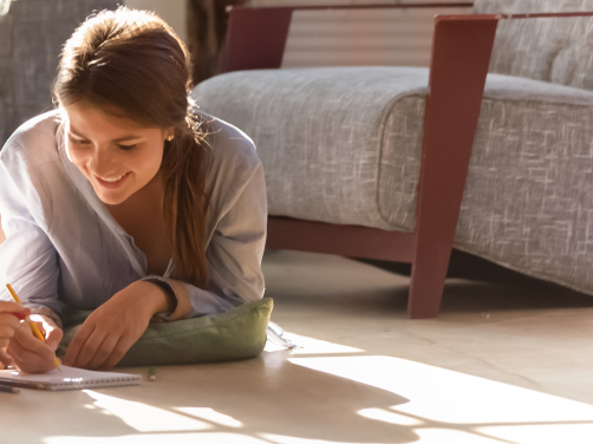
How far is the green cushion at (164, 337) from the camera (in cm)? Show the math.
Edge pixels: (60, 343), (267, 329)
Physical size ~ 27.9 cm
Apparent size = sqrt((267 - 60)**2 + (343 - 329)**2) = 207 px
Focal length ~ 3410 px
Distance = focal length * physical size / apparent size = 3410 * 27.9 / 207 = 459.6 cm
